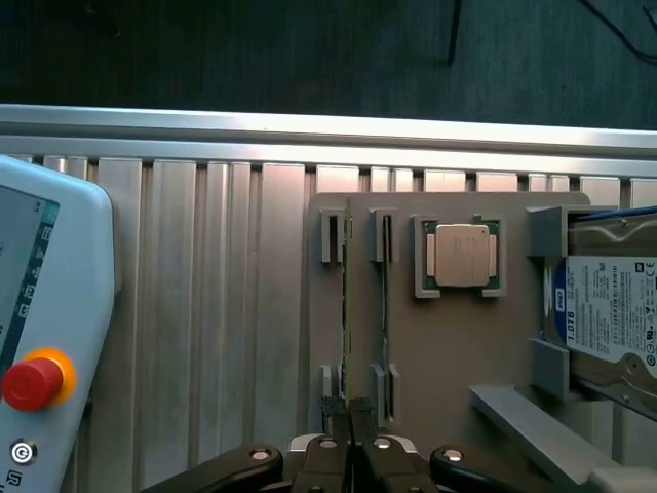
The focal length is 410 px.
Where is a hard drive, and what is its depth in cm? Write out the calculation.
Position in the image: (601, 317)
Edges: (601, 213), (601, 393)
Size in the image = 393 − 213 = 180 px
Actual size ≈ 10.5 cm
Distance from the camera = focal length × actual size ÷ size in the image = 410 × 10.5 ÷ 180 = 23.9 cm
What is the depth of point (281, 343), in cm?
29.5
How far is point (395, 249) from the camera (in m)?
0.266
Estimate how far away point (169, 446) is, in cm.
29.2
